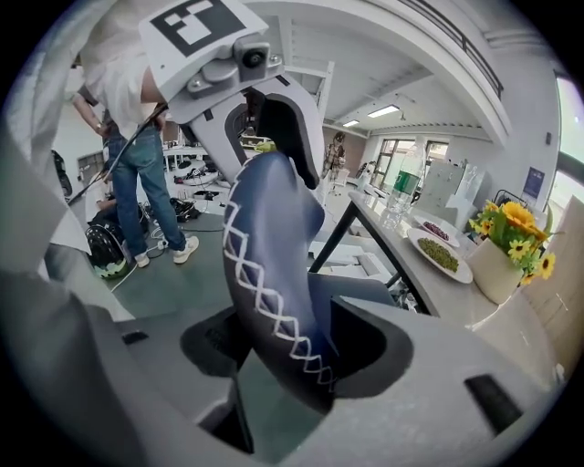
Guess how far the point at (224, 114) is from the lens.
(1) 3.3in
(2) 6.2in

1

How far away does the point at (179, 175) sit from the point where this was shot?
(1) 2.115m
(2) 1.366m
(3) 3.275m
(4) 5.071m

2

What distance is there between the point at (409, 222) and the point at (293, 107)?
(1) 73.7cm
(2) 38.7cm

2

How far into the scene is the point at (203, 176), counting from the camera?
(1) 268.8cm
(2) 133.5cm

2

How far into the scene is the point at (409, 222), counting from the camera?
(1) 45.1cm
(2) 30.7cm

2

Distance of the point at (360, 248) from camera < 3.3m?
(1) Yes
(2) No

1

